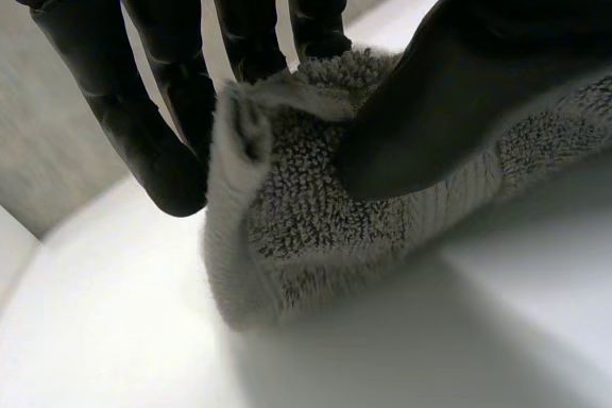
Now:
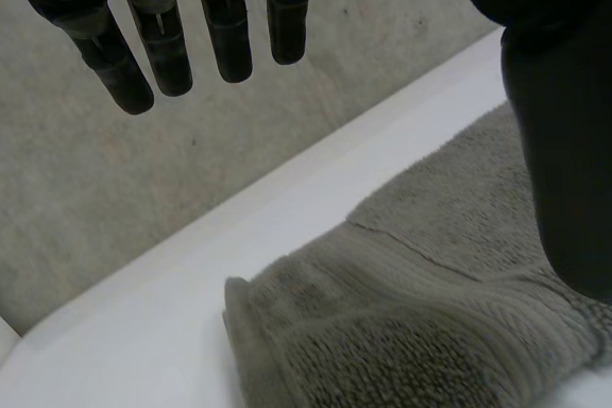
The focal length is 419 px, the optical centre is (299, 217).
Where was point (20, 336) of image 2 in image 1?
[38, 238]
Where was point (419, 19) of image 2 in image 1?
out of view
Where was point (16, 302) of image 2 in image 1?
[31, 209]
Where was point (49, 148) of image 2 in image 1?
[46, 54]
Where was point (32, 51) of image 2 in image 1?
out of view
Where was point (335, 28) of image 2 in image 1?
out of view
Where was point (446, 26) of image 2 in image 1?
out of view
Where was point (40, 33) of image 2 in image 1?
out of view
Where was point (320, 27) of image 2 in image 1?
out of view
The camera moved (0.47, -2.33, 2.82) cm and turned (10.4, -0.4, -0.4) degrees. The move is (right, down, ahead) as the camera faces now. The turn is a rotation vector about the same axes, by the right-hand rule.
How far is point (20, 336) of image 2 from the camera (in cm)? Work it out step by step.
Match in image 1: (38, 238)
Lens distortion: small
Without the rotation = (38, 238) rotated by (-10.4, 0.4, 0.4) degrees = (35, 314)
Disparity in y = 314 − 336 = -22 px
Pixels from centre = 314 − 217 = 97 px
Depth = (focal length × move down − pixels from centre × move ahead) / disparity = (419 × (-2.33) − 97 × 2.82) / (-22) = (-976.27 − 273.54) / (-22) = -1249.81 / (-22) = 56.8 cm
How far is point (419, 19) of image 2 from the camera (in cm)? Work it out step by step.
Match in image 1: out of view, so can't triangulate
Depth ≈ 68.7 cm
